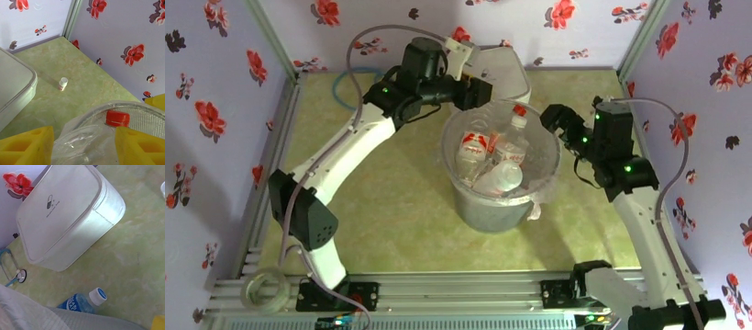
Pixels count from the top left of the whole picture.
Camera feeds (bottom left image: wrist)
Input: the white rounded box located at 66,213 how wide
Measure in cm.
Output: approximately 25.6 cm
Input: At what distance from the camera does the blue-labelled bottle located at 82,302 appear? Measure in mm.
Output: approximately 363 mm
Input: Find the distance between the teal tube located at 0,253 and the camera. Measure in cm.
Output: approximately 74.7 cm
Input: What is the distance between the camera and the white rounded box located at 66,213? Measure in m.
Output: approximately 0.402 m
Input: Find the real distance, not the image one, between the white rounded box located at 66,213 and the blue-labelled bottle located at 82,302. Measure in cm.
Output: approximately 19.2 cm
